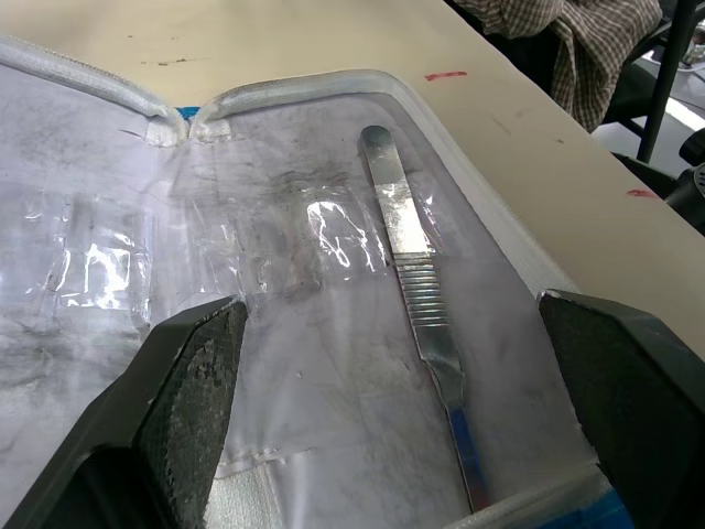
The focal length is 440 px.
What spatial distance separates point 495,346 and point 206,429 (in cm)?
6.3

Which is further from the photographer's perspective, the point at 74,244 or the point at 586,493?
the point at 74,244

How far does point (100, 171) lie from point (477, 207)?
0.106 meters

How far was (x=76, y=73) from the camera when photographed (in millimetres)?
142

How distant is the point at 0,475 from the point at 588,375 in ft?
0.332

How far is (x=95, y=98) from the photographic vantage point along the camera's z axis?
0.143 meters

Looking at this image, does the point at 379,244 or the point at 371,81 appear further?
the point at 371,81

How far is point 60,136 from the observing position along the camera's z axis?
0.124 m

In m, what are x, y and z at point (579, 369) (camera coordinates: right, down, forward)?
(0.043, 0.020, 0.083)

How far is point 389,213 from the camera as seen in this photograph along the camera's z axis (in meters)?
0.125

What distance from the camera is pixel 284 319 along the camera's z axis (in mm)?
102

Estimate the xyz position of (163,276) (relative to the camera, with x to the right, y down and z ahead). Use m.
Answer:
(-0.045, 0.003, 0.103)

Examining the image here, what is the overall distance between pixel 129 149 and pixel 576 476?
142 mm

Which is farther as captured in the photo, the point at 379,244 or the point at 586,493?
the point at 379,244

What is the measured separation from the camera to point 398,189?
0.132 metres

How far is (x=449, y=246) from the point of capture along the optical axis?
0.118 metres

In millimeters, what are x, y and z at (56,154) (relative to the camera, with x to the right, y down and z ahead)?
(-82, -30, 118)

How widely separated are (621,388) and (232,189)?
0.108m

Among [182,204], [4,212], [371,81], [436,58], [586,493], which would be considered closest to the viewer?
[586,493]

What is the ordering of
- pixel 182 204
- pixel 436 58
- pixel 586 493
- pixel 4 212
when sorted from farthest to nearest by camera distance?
pixel 436 58 → pixel 182 204 → pixel 4 212 → pixel 586 493

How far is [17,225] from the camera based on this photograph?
0.327ft

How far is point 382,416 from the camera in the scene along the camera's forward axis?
8.8 centimetres
